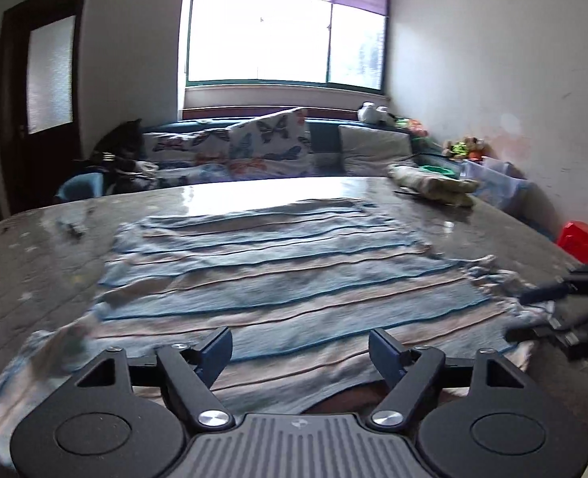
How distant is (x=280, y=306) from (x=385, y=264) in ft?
0.46

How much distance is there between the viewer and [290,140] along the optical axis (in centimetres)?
196.5

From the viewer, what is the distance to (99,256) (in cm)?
33.5

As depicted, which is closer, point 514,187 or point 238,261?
point 238,261

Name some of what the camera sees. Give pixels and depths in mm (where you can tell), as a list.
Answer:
- grey quilted table (30,267)
- red box (585,239)
- folded yellowish cloth (431,183): 571 mm
- butterfly-print sofa (259,147): 1912 mm

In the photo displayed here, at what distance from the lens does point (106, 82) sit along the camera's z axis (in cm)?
158.7

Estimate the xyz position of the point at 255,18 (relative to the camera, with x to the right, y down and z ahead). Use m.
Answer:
(-0.384, -2.159, 2.293)

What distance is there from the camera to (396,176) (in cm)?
68.9

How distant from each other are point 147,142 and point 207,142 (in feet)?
1.33

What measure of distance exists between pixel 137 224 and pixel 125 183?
121.9cm

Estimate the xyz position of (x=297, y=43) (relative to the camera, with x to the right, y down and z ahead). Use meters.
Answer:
(0.024, -1.969, 2.515)

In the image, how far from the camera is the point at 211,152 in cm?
181.9

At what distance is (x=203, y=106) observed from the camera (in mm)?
2405

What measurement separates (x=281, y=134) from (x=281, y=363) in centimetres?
191.5

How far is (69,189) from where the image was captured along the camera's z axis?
112.9cm

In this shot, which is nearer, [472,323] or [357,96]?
[472,323]

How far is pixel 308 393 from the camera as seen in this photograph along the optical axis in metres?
0.18

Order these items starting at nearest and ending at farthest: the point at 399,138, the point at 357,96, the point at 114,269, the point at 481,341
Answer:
the point at 481,341, the point at 114,269, the point at 399,138, the point at 357,96
